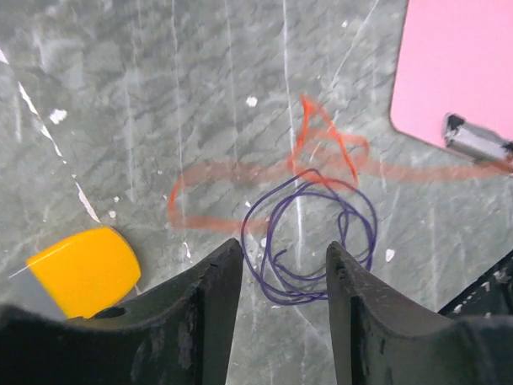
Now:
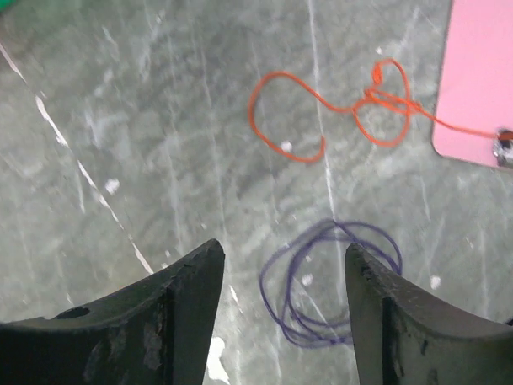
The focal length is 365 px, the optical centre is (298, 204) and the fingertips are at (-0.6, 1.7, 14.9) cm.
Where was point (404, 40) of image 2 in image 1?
[367, 19]
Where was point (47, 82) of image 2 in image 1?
out of view
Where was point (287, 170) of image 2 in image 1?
[251, 125]
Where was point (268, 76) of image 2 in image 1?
[238, 29]
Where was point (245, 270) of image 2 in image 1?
[202, 225]
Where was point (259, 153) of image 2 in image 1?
[224, 104]
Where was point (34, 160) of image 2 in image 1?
out of view
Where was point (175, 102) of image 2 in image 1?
[139, 37]
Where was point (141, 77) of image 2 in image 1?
[102, 4]
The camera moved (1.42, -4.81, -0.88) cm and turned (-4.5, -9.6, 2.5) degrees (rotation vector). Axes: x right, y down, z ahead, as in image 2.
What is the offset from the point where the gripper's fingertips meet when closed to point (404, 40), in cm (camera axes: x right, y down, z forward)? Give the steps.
In image 1: (367, 19)
Lens distortion: small
Corrected for the turn = (367, 19) rotated by (4.5, 9.6, -2.5) degrees = (428, -33)
Disparity in y = -33 - 40 = -73 px
Pixels from centre = -33 - 204 = -237 px
Depth = (focal length * move down - pixels from centre * move ahead) / disparity = (365 * (-4.81) - (-237) * (-0.88)) / (-73) = (-1755.65 - 208.56) / (-73) = -1964.21 / (-73) = 26.9 cm
Right of the camera: about 8.0 cm
Down from the camera: about -12.2 cm
Offset = (right, down, depth) - fingertips = (8.0, -12.2, 26.9) - (-0.6, 1.7, 14.9) = (8.6, -13.9, 12.0) cm
If I closed now, would that point be between the fingertips? no
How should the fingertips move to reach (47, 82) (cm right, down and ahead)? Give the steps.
In image 1: out of view, so can't triangulate
Depth: about 20.8 cm
Right of the camera: about -14.5 cm
Down from the camera: about -7.0 cm
Offset = (right, down, depth) - fingertips = (-14.5, -7.0, 20.8) - (-0.6, 1.7, 14.9) = (-13.9, -8.7, 5.9) cm
If I closed now, would that point be between the fingertips? no
